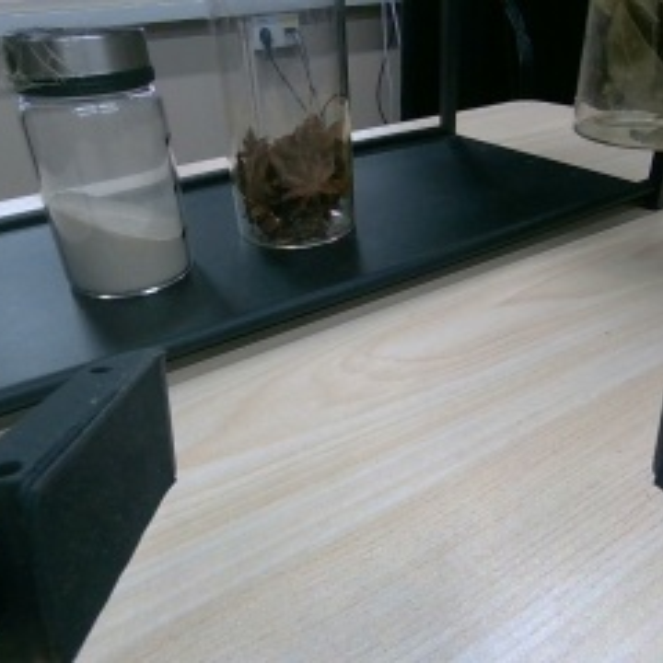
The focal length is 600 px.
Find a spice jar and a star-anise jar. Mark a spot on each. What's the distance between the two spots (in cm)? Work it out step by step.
Spice jar: pixel (81, 70), depth ≈ 22.3 cm
Star-anise jar: pixel (283, 45), depth ≈ 26.3 cm
Offset across the image ≈ 7.5 cm
Depth offset = 26.3 − 22.3 = 4.0 cm
Straight-line distance = √(offset across the image² + depth offset²) = √(7.5² + 4.0²) = 8.5 cm
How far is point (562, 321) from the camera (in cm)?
25.4
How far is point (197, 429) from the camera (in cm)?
20.4
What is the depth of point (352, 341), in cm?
24.8
